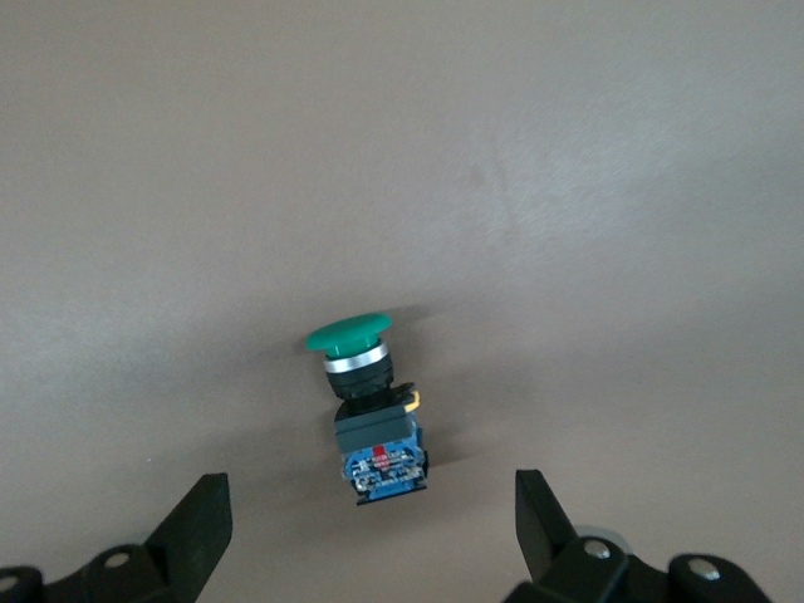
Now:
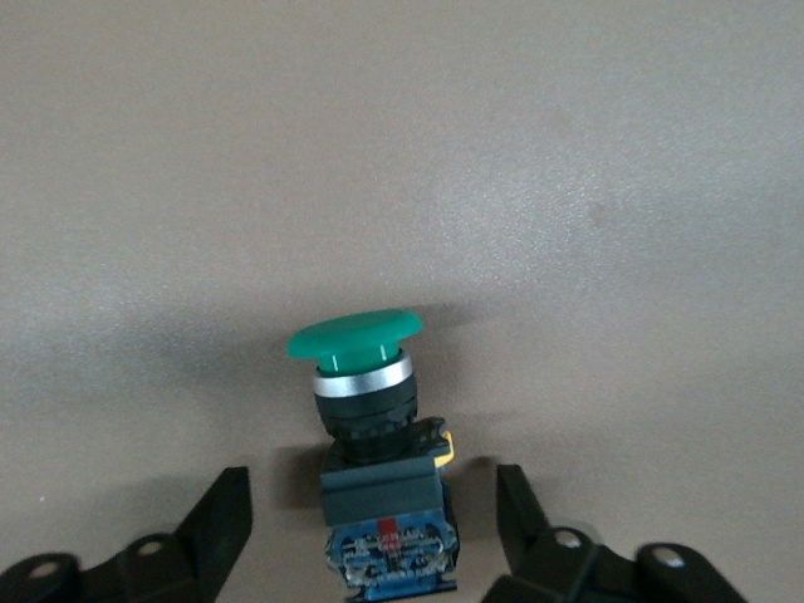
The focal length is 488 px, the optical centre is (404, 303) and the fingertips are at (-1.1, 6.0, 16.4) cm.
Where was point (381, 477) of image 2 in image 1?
[372, 421]
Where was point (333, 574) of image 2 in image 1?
[348, 486]
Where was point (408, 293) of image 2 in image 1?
[384, 300]
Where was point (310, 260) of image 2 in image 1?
[314, 284]
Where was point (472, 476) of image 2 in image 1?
[434, 417]
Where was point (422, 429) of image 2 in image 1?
[399, 390]
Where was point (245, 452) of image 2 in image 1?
[283, 416]
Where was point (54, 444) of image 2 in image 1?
[153, 422]
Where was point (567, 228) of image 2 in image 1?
[486, 248]
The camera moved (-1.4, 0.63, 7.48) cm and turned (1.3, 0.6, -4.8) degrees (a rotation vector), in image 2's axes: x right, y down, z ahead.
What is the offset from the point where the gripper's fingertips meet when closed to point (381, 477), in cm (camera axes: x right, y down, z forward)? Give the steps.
Same point in image 1: (372, 421)
Lens distortion: small
With the camera's turn undone = (372, 421) rotated by (-1.3, -0.6, 4.8) degrees = (356, 430)
Parallax in y = 430 - 477 = -47 px
Pixels from centre = 430 - 303 = 127 px
Depth = (focal length · move down - pixels from centre · move ahead) / parallax = (488 · 0.63 - 127 · 7.48) / (-47) = (307.44 - 949.96) / (-47) = -642.52 / (-47) = 13.7 cm
Right of the camera = (x - centre x) · depth / focal length = (381 - 404) · 13.7 / 488 = -0.6 cm
Down from the camera = (y - centre y) · depth / focal length = (477 - 303) · 13.7 / 488 = 4.9 cm
From the fingertips = (right, down, depth) - fingertips = (-0.6, 4.9, 13.7) - (-1.1, 6.0, 16.4) = (0.5, -1.1, -2.7) cm
Is that point where the fingertips would close? maybe
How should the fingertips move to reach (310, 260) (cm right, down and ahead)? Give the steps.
Same point in image 1: (314, 284)
Lens distortion: small
With the camera's turn undone = (314, 284) rotated by (-1.3, -0.6, 4.8) degrees = (310, 287)
Parallax in y = 287 - 260 = 27 px
Pixels from centre = 287 - 303 = -16 px
Depth = (focal length · move down - pixels from centre · move ahead) / parallax = (488 · 0.63 - (-16) · 7.48) / 27 = (307.44 - (-119.68)) / 27 = 427.12 / 27 = 15.8 cm
Right of the camera = (x - centre x) · depth / focal length = (310 - 404) · 15.8 / 488 = -3.0 cm
Down from the camera = (y - centre y) · depth / focal length = (260 - 303) · 15.8 / 488 = -1.4 cm
From the fingertips = (right, down, depth) - fingertips = (-3.0, -1.4, 15.8) - (-1.1, 6.0, 16.4) = (-1.9, -7.4, -0.6) cm
Is that point where the fingertips would close? no
